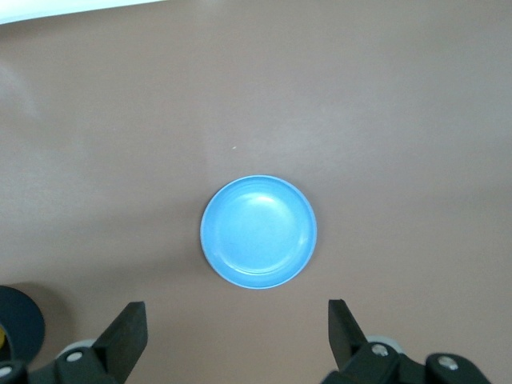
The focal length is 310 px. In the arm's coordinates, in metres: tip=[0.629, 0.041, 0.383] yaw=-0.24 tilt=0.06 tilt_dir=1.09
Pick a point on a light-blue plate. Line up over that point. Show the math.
Light-blue plate: at (258, 224)
Where the gripper would land: (246, 215)
Offset right in the picture ≈ 0.022 m
Offset up in the picture ≈ -0.016 m
Picture right, in the arm's axes = (cos(yaw), sin(yaw)) = (cos(-0.24), sin(-0.24)) = (0.971, -0.238)
Picture up, in the arm's axes = (-sin(yaw), cos(yaw)) = (0.238, 0.971)
Move = offset right * picture right + offset up * picture up = 0.022 * (0.971, -0.238) + (-0.016) * (0.238, 0.971) = (0.018, -0.021) m
Target = tip + move = (0.629, 0.041) + (0.018, -0.021) = (0.647, 0.020) m
Distance to move = sqrt(0.018^2 + (-0.021)^2) = 0.028 m
Lined up to begin with (within 0.02 m)? 0.028 >= 0.02, so no
